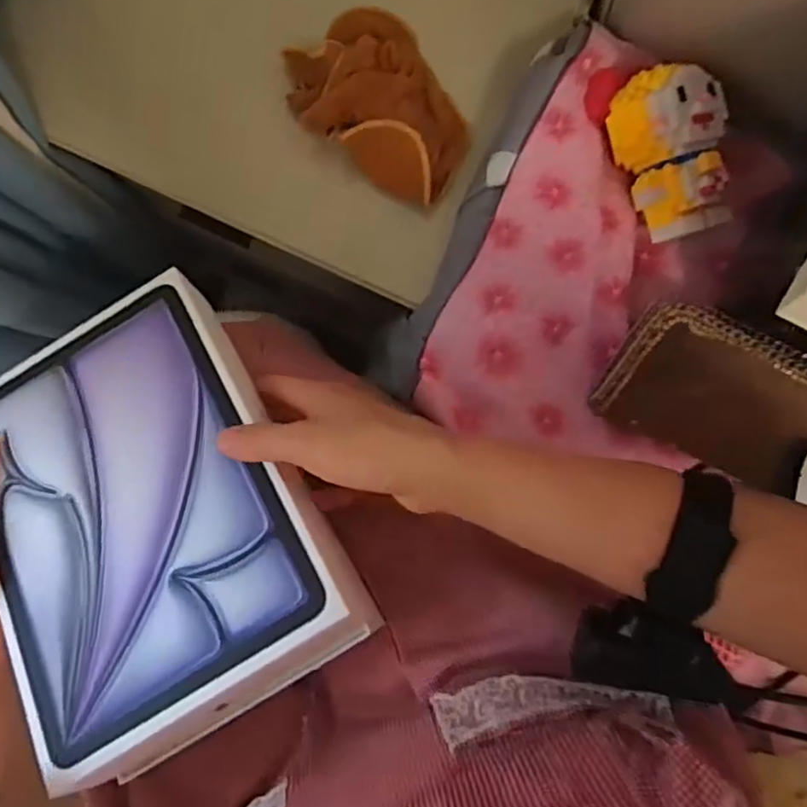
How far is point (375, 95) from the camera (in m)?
0.497
